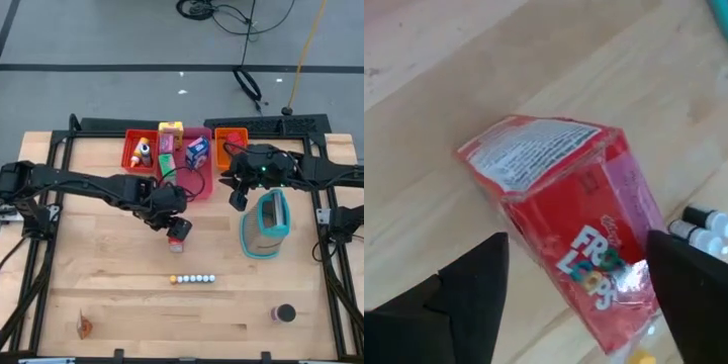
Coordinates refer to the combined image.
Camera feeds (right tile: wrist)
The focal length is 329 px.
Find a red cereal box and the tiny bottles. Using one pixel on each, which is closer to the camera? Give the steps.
Red cereal box: at (569, 218), depth ≈ 9.2 cm
Tiny bottles: at (706, 223), depth ≈ 24.7 cm
Comparison: 9.2 < 24.7
Closer: red cereal box
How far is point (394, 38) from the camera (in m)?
0.17
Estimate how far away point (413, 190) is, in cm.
19.3
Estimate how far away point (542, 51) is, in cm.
20.5
